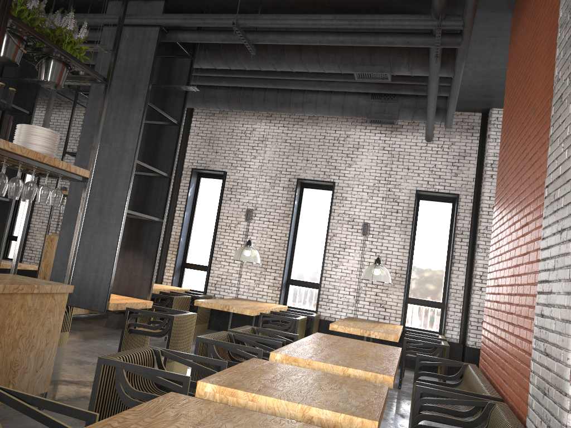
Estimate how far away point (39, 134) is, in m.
4.116
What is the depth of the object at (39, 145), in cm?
412.8
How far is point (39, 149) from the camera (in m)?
4.103
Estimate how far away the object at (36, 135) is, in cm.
413.6
